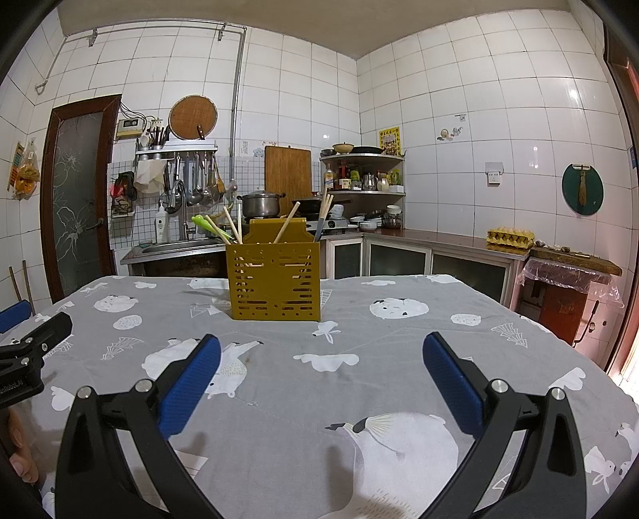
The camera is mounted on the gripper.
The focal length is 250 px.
- distance from camera to the egg tray at (511, 238)? Measure in cm. Roughly is fine.
- approximately 113 cm
- How far away from the viewer does the spot at pixel (427, 165) sit? Measure in cm. Roughly is fine.
- approximately 180 cm
- If I'm looking through this camera, how far away is the chopsticks at (284, 226)? Measure in cm. Roughly is fine.
- approximately 40 cm
- Of the spot at pixel (318, 149) and the spot at pixel (452, 317), which sits deeper in the scene?
- the spot at pixel (318, 149)
- Estimate depth: the spot at pixel (374, 468). Measure in cm. Roughly is fine.
- approximately 13 cm
- Let me know whether the spot at pixel (331, 222) is farther from the camera than 310 cm.
- no
- The spot at pixel (361, 125) is less than 100 cm from camera, true?
- no
